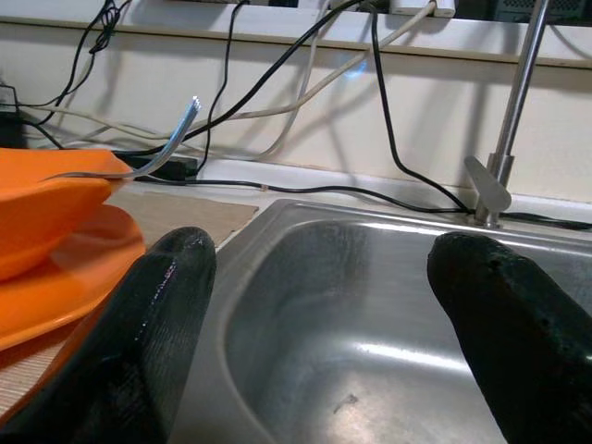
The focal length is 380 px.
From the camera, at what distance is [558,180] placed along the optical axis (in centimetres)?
50.6

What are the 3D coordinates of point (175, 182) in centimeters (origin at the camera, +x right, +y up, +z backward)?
(-17.0, 4.8, -51.4)

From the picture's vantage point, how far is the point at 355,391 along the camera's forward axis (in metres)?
0.416

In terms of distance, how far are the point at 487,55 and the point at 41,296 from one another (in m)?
0.519

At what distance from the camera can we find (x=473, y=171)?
429 millimetres

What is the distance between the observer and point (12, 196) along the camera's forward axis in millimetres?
142

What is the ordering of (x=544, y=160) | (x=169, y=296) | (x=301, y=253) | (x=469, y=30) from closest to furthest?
(x=169, y=296) → (x=301, y=253) → (x=469, y=30) → (x=544, y=160)

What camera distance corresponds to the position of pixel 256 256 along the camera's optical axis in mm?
299

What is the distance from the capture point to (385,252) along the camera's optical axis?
449mm

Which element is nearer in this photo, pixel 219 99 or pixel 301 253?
pixel 301 253

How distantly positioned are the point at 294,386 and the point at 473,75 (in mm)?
448

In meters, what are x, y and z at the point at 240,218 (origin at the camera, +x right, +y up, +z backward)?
(-0.060, -0.002, -0.388)

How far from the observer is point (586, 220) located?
49.9cm

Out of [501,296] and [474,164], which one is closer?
[501,296]

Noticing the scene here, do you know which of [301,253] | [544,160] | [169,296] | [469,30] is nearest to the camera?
[169,296]

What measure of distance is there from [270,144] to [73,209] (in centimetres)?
40.0

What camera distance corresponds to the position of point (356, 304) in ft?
1.512

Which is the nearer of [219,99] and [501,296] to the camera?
[501,296]

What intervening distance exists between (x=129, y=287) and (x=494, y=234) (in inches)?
18.02

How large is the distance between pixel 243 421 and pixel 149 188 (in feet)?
1.352

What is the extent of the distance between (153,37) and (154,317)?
1.915 feet

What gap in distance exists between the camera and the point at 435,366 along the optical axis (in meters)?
0.460

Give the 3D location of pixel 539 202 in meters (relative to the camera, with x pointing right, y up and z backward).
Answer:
(0.335, 0.021, -0.511)
